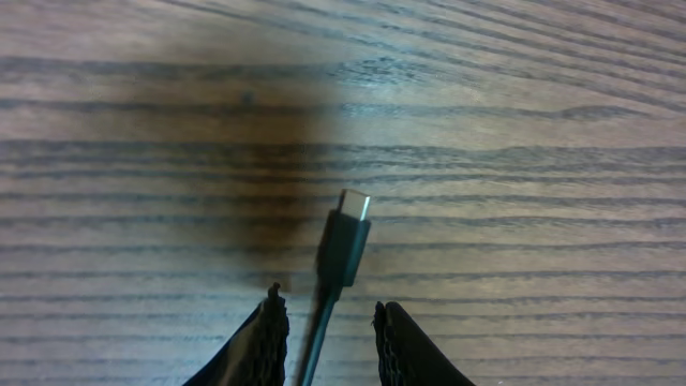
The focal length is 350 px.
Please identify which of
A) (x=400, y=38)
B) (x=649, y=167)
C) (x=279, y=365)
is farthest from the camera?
(x=649, y=167)

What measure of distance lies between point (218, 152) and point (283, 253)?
1.44 inches

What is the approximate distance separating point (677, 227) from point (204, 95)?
0.174 m

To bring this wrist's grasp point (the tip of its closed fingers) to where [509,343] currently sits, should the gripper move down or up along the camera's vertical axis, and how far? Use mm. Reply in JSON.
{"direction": "down", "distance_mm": 22}

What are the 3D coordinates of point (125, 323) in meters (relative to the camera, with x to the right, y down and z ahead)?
(-0.066, 0.041, 0.106)

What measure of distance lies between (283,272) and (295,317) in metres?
0.016

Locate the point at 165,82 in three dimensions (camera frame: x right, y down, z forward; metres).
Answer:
(-0.048, -0.030, 0.096)

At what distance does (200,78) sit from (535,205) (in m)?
0.115

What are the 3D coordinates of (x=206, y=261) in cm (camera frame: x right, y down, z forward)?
(-4.1, 2.1, 10.7)

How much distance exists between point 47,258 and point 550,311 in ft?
0.550

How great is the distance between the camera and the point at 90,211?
9.9 centimetres

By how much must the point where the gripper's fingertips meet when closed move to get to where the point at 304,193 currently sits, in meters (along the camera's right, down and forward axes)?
(-0.011, -0.034, 0.012)

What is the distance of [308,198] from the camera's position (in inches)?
4.24

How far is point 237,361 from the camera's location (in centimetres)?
6.1

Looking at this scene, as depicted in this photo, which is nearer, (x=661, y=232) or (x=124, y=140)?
(x=124, y=140)

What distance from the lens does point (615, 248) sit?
0.128m

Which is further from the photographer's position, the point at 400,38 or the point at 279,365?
the point at 400,38

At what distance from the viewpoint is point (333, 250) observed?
108 millimetres

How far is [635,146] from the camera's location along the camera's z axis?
0.121 m

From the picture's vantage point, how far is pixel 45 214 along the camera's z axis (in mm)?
98

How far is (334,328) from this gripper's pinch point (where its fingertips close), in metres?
0.025

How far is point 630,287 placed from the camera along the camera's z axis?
132 millimetres

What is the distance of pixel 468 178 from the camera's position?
11.4 centimetres

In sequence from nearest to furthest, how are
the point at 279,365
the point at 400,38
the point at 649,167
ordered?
the point at 279,365
the point at 400,38
the point at 649,167

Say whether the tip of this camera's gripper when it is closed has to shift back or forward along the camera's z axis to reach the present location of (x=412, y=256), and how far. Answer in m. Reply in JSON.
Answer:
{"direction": "forward", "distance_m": 0.022}

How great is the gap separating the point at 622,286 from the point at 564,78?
0.083m

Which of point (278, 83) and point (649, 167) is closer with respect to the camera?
point (278, 83)
